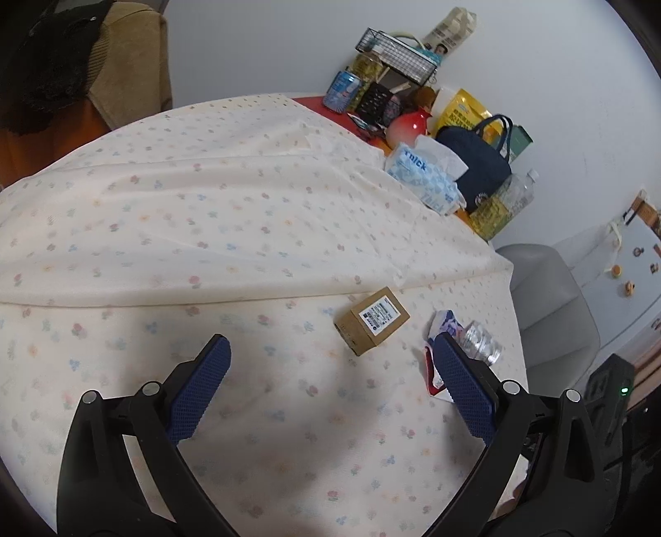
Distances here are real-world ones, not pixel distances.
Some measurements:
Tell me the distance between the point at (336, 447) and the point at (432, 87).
The distance is about 0.994 metres.
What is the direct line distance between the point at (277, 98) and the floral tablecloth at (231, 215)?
That's roughly 0.381 metres.
